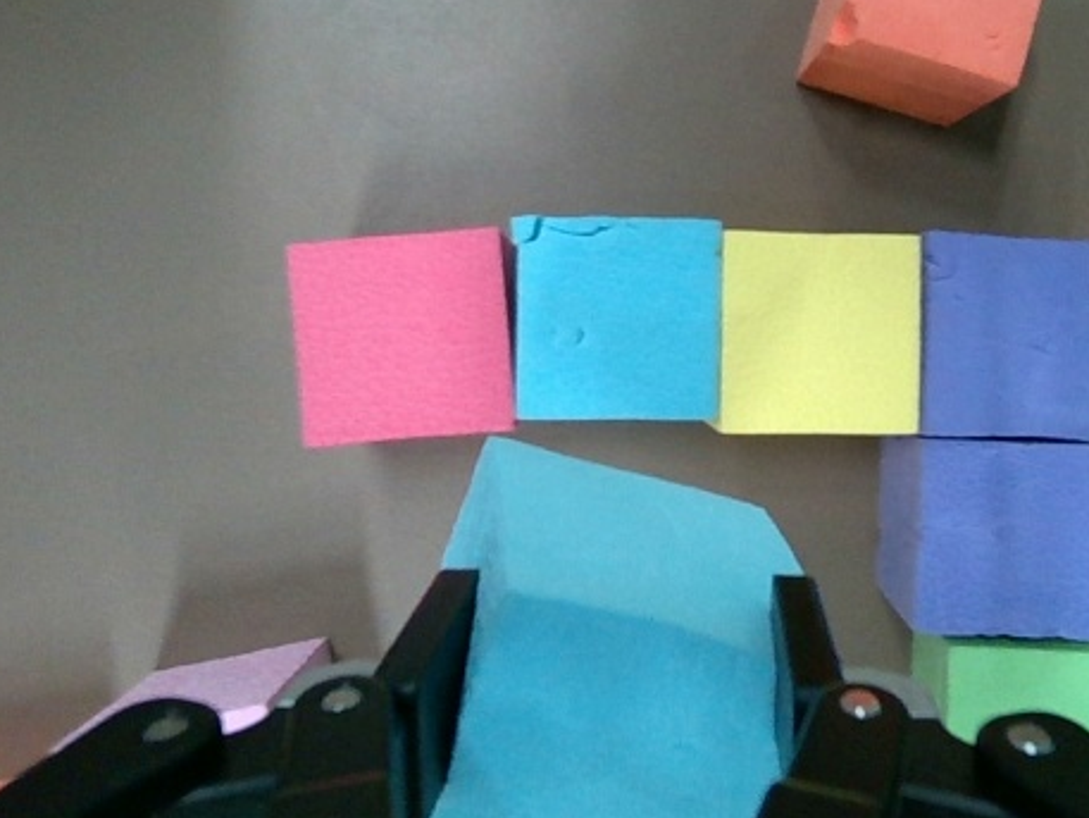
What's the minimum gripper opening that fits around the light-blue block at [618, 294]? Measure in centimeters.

I'd estimate 5.8 cm.

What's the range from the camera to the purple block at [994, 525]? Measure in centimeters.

The purple block at [994, 525] sits about 27.7 cm away.

